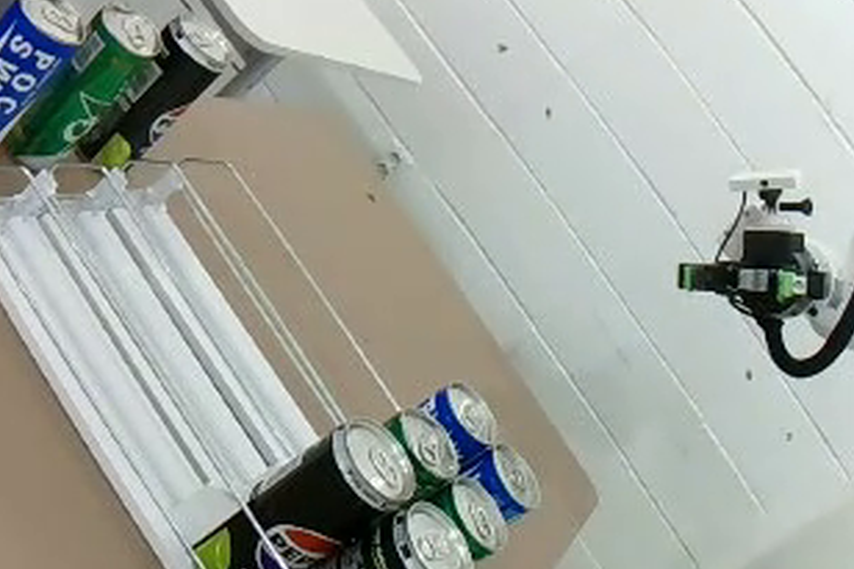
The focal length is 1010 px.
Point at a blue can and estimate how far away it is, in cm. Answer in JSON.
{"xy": [461, 409], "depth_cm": 66.8}
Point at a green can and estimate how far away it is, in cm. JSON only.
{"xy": [461, 498], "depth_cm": 60.3}
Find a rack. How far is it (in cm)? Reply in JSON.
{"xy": [178, 401], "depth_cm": 66.8}
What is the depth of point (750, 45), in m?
1.89
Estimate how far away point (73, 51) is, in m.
0.58
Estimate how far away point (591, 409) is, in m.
2.17
